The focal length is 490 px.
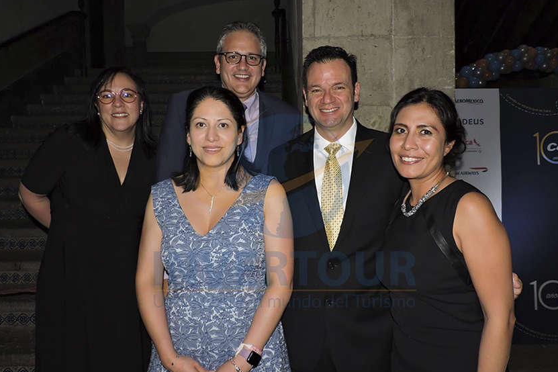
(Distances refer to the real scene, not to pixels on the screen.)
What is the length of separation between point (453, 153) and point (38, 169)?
6.31ft

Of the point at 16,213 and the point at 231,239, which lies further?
the point at 16,213

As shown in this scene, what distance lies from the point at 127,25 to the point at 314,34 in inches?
383

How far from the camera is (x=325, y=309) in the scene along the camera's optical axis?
1.96 meters

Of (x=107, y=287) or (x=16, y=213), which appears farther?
(x=16, y=213)

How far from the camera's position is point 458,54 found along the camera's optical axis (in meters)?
9.53

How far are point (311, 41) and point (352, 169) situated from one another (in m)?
1.25

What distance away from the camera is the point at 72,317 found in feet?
7.77

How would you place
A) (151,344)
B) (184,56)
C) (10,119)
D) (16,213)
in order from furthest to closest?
(184,56) → (10,119) → (16,213) → (151,344)

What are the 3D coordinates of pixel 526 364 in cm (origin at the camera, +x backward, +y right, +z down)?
(-424, 217, 156)

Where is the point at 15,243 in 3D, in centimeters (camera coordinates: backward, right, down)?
(-434, -232, 51)

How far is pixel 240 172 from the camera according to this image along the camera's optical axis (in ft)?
6.45

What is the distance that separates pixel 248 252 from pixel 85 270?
3.25 feet

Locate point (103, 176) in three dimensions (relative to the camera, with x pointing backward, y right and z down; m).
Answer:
(-2.40, -0.86, -0.05)

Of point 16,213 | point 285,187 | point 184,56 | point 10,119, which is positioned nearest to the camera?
point 285,187

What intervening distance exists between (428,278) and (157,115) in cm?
462

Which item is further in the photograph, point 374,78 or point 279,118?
point 374,78

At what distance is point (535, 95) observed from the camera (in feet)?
15.2

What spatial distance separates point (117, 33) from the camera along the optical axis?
11076 millimetres

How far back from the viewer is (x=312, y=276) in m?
1.99

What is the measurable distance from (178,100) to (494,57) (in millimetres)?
4280

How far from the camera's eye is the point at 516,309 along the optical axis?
183 inches

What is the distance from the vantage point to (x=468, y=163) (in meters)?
4.70
